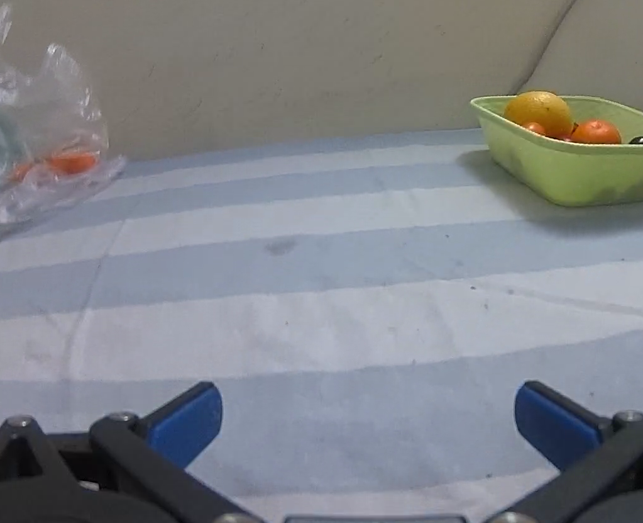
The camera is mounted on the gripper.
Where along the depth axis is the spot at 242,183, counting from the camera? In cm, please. Measured from the camera, the spot at 242,183 is 40.9 cm away.
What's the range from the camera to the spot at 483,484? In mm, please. The range from the camera to the spot at 483,484 is 151 mm.
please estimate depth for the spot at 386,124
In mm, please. Along the camera's viewing axis, the spot at 386,124 is 526 mm out.
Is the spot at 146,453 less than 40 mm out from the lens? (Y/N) N
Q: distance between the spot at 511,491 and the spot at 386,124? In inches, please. In the real scene, the spot at 511,491 and the spot at 386,124 are separated by 17.8 in, point to point.
